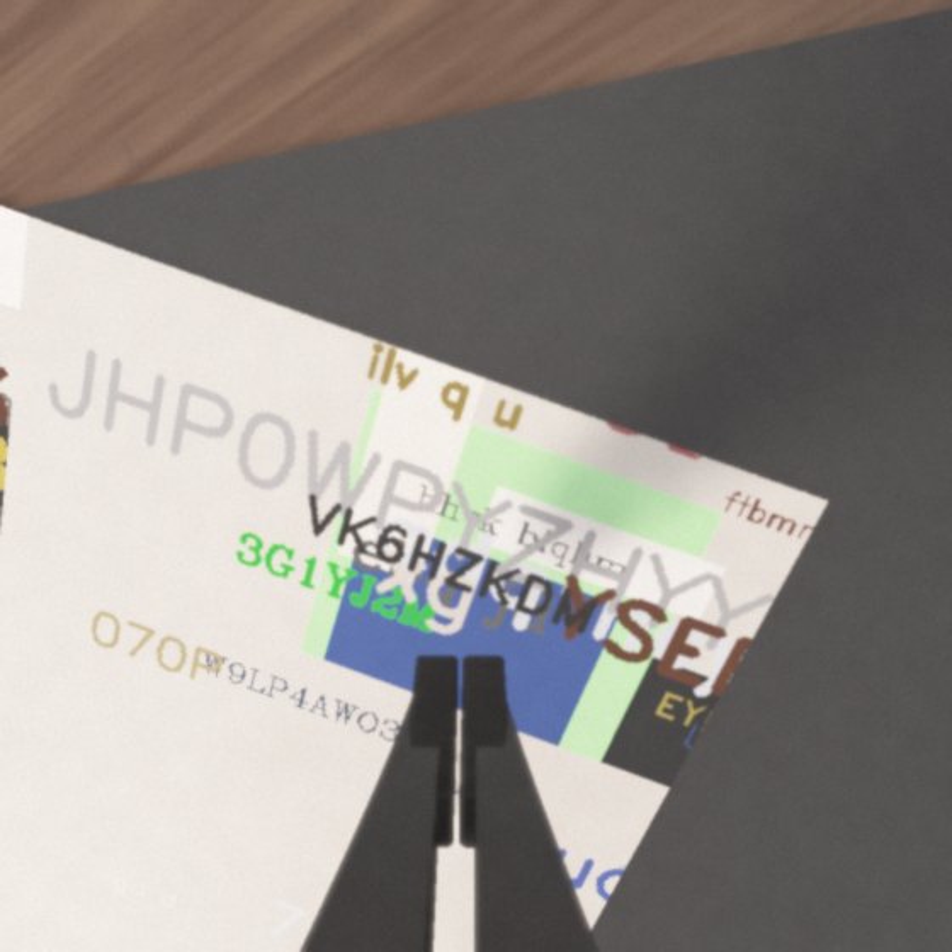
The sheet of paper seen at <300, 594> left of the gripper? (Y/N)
Y
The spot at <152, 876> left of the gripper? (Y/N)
Y
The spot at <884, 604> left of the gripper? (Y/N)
N
